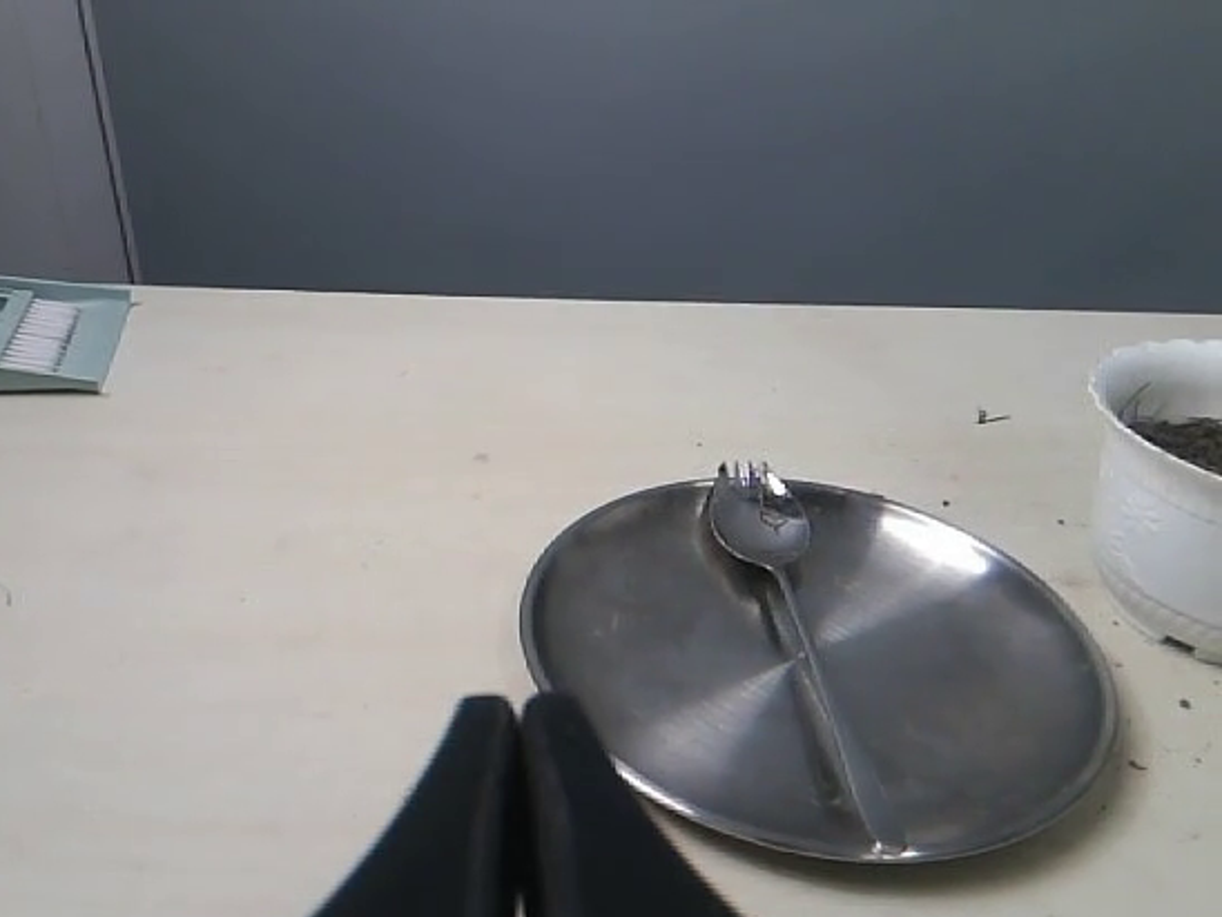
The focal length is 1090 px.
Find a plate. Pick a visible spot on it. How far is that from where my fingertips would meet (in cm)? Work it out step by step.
Where the fingertips would meet: pixel (519, 779), depth ≈ 12.0 cm
Plate: pixel (971, 681), depth ≈ 39.4 cm
Forward = object depth - fingertip depth = 39.4 - 12.0 = 27.4 cm
Right of the fingertips ≈ 16.4 cm
Down from the fingertips ≈ 3.8 cm
Straight-line distance = √(forward² + right² + down²) = √(27.4² + 16.4² + 3.8²) = 32.2 cm
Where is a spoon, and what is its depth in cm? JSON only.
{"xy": [759, 518], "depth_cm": 44.6}
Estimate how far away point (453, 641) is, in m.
0.413
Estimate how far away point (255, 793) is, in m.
0.350
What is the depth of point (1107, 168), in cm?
96.9
